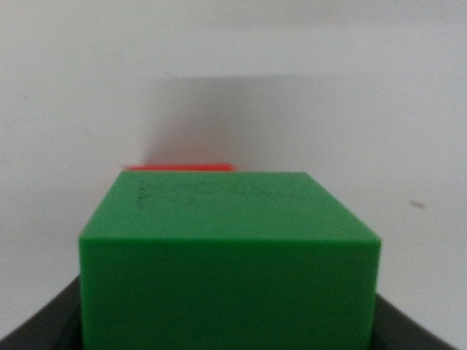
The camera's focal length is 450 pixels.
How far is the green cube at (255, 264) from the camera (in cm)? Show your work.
True size ≈ 5.5 cm
Edge pixels: (80, 264), (378, 264)
Size in pixels = 378 - 80 = 298 px
Distance from the camera = focal length · true size / size in pixels = 450 · 5.5 / 298 = 8.3 cm
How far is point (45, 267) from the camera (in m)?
0.26
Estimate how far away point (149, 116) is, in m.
0.25
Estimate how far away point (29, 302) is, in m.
0.26
